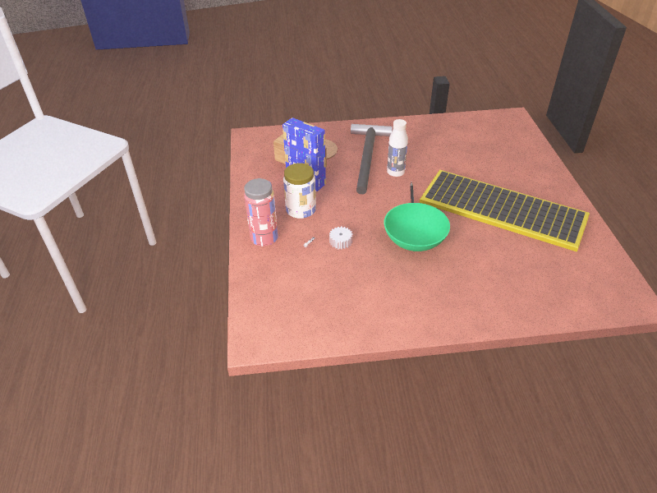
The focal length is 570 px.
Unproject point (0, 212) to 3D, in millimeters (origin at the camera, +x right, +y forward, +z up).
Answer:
(-1371, 2399, 142)

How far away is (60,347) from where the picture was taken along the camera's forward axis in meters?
1.892

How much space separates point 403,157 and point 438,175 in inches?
3.79

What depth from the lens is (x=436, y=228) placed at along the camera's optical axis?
1.258 m

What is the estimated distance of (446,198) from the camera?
1.332 meters

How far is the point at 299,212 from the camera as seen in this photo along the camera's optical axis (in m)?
1.293

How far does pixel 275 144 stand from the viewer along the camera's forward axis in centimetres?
144.4

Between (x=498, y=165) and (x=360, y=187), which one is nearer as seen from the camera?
(x=360, y=187)

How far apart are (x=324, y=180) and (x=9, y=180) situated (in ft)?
3.496

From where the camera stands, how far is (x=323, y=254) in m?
1.228

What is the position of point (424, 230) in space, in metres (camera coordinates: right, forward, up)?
(0.214, 1.271, 0.035)

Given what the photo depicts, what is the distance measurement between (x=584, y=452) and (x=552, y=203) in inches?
29.96

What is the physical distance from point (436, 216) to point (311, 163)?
12.33 inches

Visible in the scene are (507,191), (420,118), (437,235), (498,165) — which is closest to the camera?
(437,235)

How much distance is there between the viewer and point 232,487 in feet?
5.073

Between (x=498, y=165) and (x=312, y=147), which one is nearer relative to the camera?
(x=312, y=147)

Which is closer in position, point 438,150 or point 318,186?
point 318,186

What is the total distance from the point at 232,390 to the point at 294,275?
731 mm

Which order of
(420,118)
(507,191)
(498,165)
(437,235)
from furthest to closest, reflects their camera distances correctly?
(420,118), (498,165), (507,191), (437,235)

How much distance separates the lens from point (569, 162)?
259.9 centimetres

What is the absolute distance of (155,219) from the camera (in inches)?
92.56

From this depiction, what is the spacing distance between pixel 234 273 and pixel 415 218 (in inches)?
16.38

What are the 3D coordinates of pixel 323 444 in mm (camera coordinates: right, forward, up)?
(-15, 1631, -563)
